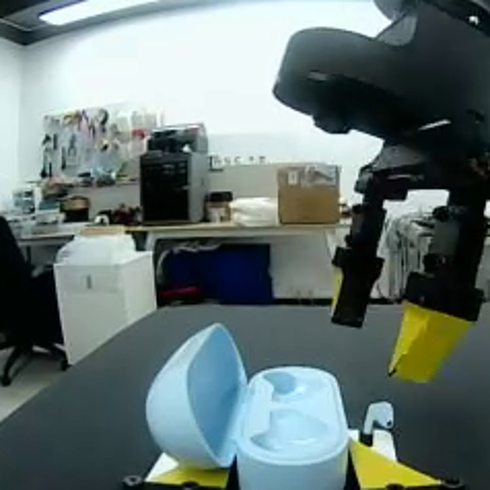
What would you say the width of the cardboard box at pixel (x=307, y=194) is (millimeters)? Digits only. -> 339
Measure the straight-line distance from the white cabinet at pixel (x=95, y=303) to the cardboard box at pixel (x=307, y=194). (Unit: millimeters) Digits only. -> 1306
